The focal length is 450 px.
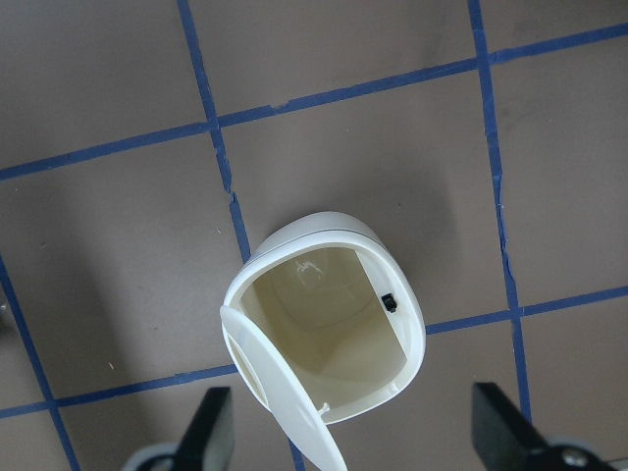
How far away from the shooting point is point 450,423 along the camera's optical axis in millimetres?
472

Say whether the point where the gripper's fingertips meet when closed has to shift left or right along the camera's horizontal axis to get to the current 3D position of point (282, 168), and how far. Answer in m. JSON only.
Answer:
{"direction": "left", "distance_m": 0.046}

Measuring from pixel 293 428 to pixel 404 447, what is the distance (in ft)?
0.913

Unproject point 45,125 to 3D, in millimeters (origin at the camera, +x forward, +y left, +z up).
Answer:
(407, 247, 97)

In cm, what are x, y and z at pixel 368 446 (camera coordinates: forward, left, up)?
(47.9, -5.1, -22.7)

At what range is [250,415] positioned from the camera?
0.472m

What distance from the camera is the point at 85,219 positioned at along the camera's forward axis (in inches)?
16.81

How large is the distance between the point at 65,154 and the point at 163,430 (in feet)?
0.967

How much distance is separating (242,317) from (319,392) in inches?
5.03

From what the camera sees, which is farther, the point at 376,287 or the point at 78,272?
the point at 78,272

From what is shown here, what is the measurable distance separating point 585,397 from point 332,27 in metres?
0.442

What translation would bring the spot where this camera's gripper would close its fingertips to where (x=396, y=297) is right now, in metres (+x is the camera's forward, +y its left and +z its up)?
(0.145, -0.041, 0.016)

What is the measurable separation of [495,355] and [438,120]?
24.0 cm

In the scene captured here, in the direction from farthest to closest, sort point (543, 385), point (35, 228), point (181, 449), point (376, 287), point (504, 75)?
point (543, 385) > point (35, 228) > point (504, 75) > point (376, 287) > point (181, 449)

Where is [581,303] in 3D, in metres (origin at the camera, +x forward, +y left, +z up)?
(0.444, -0.256, -0.070)

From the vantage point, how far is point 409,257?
0.434 m

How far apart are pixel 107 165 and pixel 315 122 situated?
0.639ft

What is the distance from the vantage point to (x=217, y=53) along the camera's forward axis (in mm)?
394

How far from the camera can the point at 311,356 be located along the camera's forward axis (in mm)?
416

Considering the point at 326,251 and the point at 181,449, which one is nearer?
the point at 181,449

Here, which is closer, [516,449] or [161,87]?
[516,449]

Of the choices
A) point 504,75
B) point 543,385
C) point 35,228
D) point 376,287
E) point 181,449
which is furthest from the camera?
point 543,385

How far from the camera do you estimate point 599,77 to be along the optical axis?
397mm

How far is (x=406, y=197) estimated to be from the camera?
0.422 metres

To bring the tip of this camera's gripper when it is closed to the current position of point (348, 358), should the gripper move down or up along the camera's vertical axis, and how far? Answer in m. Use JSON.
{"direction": "down", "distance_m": 0.051}

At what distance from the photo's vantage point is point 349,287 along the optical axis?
1.420 feet

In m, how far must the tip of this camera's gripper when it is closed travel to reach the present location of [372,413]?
0.340
